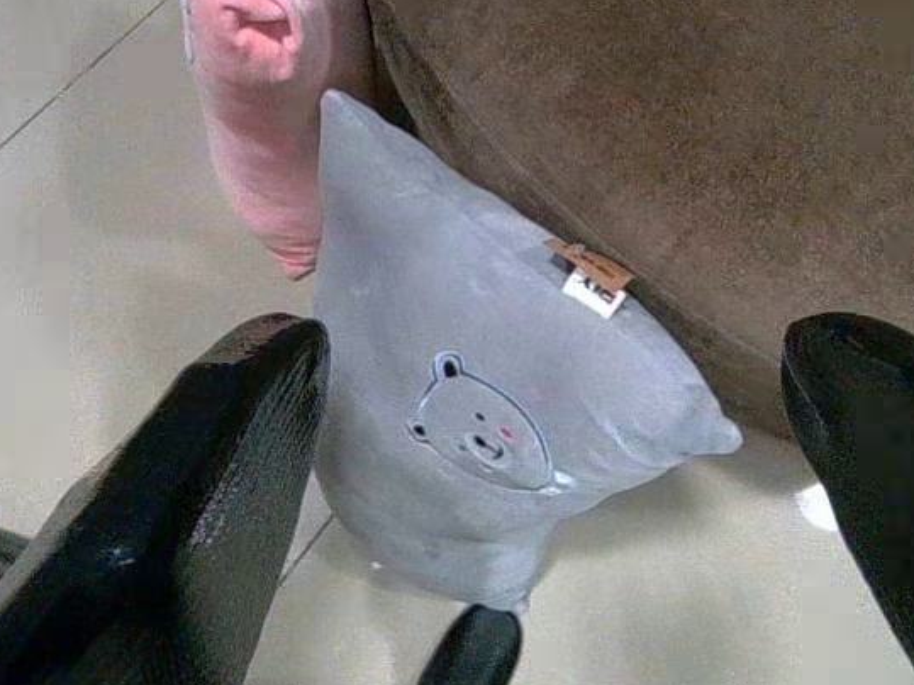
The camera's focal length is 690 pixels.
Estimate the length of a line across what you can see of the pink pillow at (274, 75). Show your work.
Physical span ≈ 12.4 cm
Endpoints: (197, 84), (372, 64)
Span in pixels = sqrt((372 - 197)^2 + (84 - 64)^2) = 176 px
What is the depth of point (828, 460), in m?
0.09
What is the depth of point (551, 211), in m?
0.36
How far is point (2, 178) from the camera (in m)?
0.78
